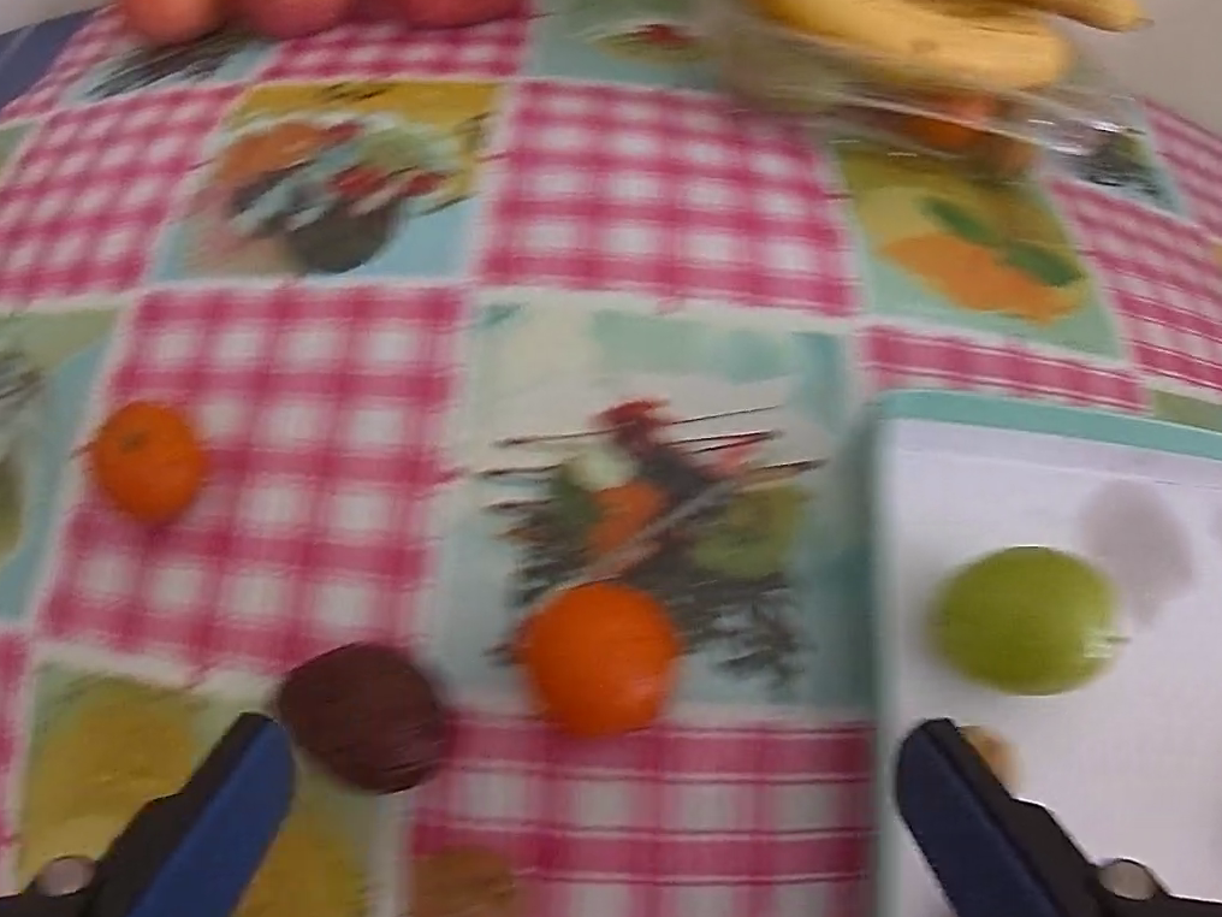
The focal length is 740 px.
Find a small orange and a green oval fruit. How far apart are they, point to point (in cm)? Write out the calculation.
Small orange: pixel (599, 648), depth ≈ 15.7 cm
Green oval fruit: pixel (1027, 621), depth ≈ 15.8 cm
Gap across the image ≈ 10.6 cm
Depth gap = 15.8 - 15.7 = 0.1 cm
Straight-line distance = sqrt(gap across the image^2 + depth gap^2) = sqrt(10.6^2 + 0.1^2) = 10.6 cm
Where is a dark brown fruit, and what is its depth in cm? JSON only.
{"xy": [366, 713], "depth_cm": 15.1}
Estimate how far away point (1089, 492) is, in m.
0.205
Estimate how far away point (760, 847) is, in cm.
16.7
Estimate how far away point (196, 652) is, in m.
0.178
